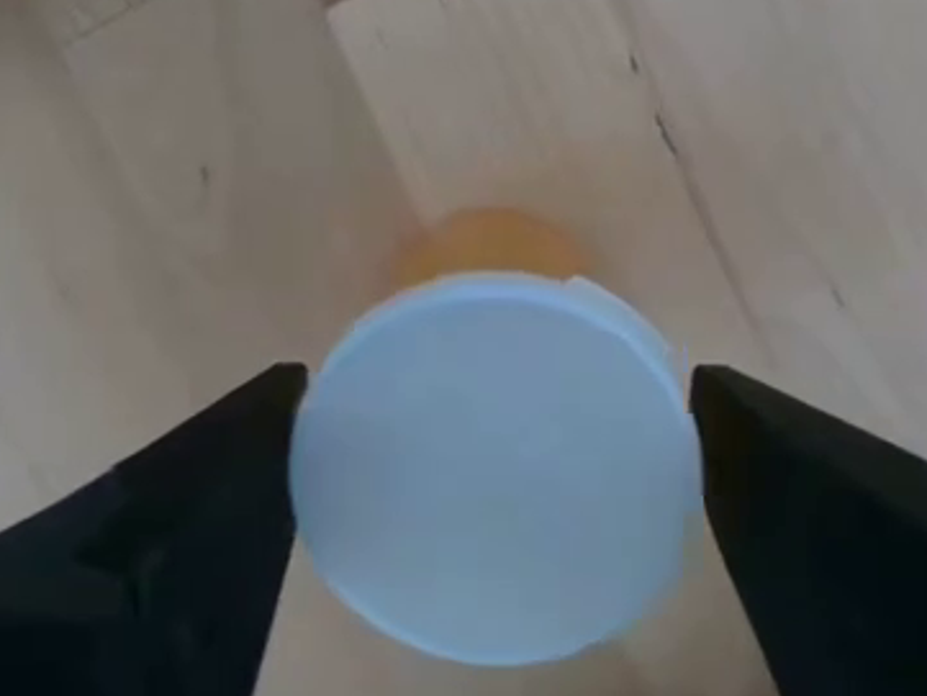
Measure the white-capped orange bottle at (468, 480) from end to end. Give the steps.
Real span ≈ 4.6 cm
Edge pixels: (341, 599), (642, 320)
Apparent span = √((642 - 341)² + (599 - 320)²) = 410 px
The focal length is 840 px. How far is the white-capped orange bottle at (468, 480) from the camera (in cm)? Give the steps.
Distance from the camera = focal length × real span / apparent span = 840 × 4.6 / 410 = 9.4 cm
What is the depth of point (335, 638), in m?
0.176
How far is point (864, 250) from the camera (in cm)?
15.0
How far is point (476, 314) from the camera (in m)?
0.087
